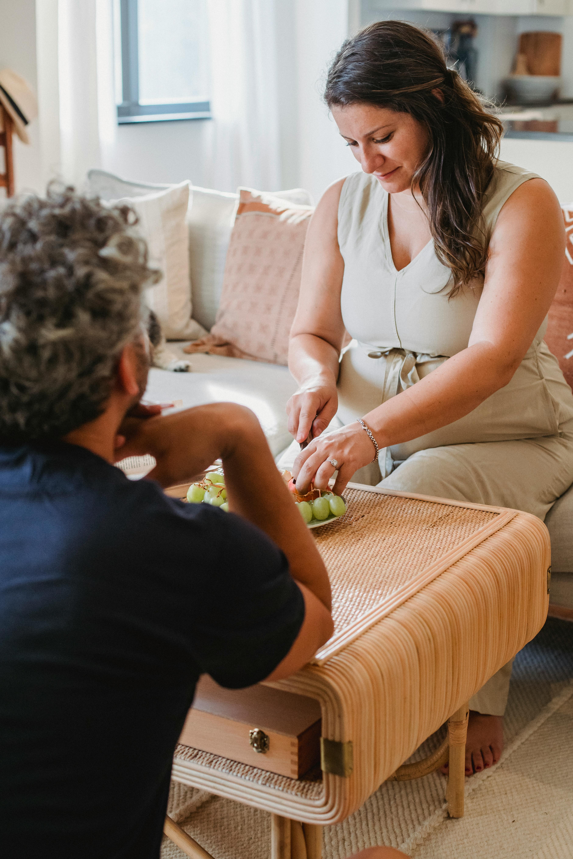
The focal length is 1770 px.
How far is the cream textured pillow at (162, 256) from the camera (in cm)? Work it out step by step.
Opposite edges: (153, 193), (194, 340)
True span ≈ 34.8 cm
Span in pixels = √((194 - 153)² + (340 - 193)²) = 153 px
Distance = focal length · true span / span in pixels = 1770 · 34.8 / 153 = 402.6 cm
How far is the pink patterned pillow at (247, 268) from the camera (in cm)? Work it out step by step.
Opposite edges: (267, 192), (237, 357)
True span ≈ 36.9 cm
Span in pixels = √((267 - 237)² + (357 - 192)²) = 168 px
Distance = focal length · true span / span in pixels = 1770 · 36.9 / 168 = 388.8 cm
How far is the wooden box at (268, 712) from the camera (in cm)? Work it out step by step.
Opposite edges: (189, 710), (320, 750)
True span ≈ 18.7 cm
Span in pixels = √((320 - 189)² + (750 - 710)²) = 137 px
Distance = focal length · true span / span in pixels = 1770 · 18.7 / 137 = 241.6 cm
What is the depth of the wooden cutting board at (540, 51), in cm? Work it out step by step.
Opposite edges: (540, 31), (540, 75)
True span ≈ 11.9 cm
Span in pixels = 75 - 31 = 44 px
Distance = focal length · true span / span in pixels = 1770 · 11.9 / 44 = 478.7 cm
